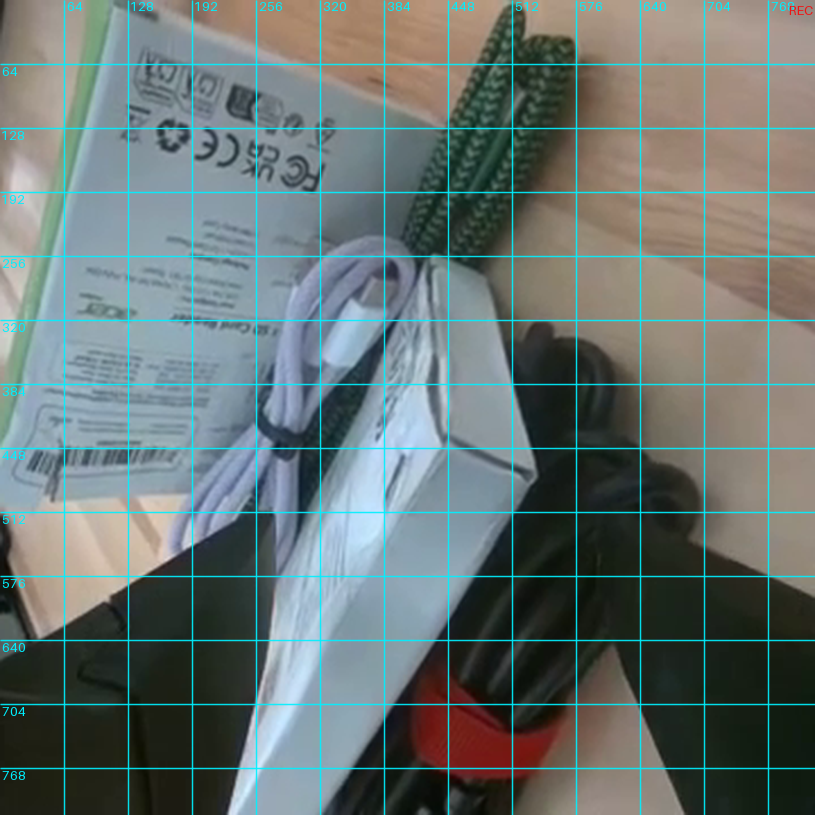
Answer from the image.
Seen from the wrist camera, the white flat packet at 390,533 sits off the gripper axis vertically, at 0.4 cm up.
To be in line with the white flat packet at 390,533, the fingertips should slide 0.8 cm left.
